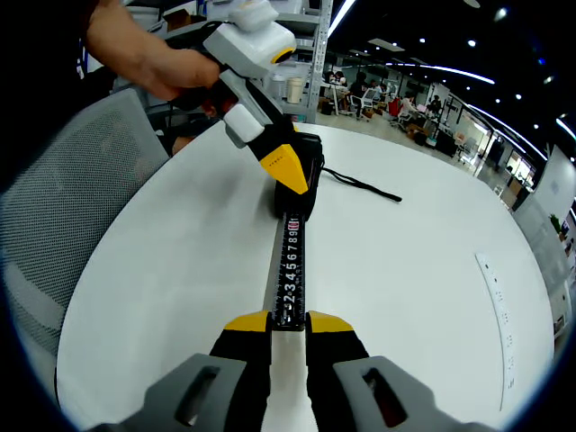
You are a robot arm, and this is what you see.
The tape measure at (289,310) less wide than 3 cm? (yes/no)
Yes
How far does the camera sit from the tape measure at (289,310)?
Approximately 119 mm
